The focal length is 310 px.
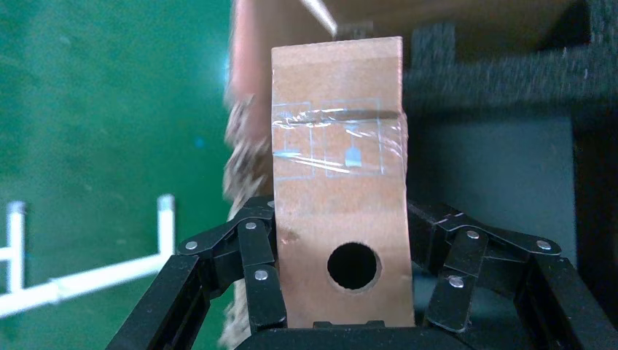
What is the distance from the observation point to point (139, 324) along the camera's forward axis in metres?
0.079

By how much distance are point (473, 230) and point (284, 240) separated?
0.233ft

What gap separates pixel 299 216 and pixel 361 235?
0.086ft

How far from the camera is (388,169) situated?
4.88 inches

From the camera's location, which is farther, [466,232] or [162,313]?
[466,232]

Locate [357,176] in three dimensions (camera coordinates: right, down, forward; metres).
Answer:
(0.021, 0.001, 0.125)

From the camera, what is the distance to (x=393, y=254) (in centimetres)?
12.3

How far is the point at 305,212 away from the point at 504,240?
2.80 inches

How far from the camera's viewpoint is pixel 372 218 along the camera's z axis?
0.124 m

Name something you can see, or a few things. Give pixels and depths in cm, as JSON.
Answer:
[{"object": "taped box", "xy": [339, 183], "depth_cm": 12.5}]

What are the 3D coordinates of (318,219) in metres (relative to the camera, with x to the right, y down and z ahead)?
(0.006, 0.018, 0.126)

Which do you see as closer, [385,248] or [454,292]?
[454,292]

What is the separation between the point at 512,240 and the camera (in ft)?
0.359

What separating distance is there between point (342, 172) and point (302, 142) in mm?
20

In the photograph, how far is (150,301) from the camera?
0.087 meters

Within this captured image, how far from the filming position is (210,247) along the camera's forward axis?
110 millimetres

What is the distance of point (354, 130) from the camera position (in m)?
0.125
